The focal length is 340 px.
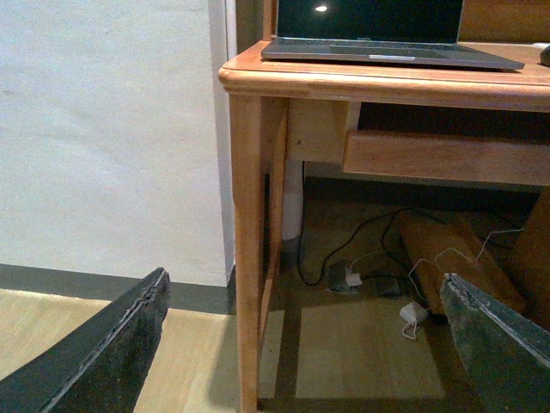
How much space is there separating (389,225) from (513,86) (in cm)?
105.8

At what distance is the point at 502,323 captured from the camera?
0.254 feet

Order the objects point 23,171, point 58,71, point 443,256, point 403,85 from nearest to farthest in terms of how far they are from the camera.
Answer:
point 403,85, point 58,71, point 23,171, point 443,256

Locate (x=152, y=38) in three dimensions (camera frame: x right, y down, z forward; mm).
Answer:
(-220, -312, 614)

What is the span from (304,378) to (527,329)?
32.75 inches

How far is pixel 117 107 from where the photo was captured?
0.686 m

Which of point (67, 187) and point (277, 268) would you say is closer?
point (67, 187)

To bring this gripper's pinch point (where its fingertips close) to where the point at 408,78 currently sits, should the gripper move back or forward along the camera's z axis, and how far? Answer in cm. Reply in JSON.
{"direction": "forward", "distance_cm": 23.5}

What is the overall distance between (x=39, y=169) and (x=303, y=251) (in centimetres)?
80.5

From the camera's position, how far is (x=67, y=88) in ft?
2.212

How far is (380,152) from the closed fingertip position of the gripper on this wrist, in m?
0.296

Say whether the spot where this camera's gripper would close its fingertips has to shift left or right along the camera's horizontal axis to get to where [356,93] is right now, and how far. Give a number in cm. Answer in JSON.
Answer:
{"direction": "right", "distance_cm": 7.2}

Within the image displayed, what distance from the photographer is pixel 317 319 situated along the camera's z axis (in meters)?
0.959

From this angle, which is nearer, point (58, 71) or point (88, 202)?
point (58, 71)

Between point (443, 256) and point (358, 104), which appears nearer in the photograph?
point (358, 104)

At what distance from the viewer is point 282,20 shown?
0.555 m

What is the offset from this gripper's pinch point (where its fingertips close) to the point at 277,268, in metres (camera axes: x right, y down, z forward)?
(-0.001, 0.156, 0.974)

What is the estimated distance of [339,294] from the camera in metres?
1.041

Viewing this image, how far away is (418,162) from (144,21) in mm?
532

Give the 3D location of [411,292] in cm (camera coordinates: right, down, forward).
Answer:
(42.0, 24.8, 105.1)

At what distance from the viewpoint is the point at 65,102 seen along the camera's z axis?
27.18 inches

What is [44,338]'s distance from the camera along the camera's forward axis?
87.4 cm

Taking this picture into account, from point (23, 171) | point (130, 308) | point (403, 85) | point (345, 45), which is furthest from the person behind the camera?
point (23, 171)

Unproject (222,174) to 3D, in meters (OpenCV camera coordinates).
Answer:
(-0.115, -0.081, 0.754)

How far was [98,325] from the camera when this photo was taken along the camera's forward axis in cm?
7.4

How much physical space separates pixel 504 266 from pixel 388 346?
513mm

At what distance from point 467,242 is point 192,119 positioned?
0.953 m
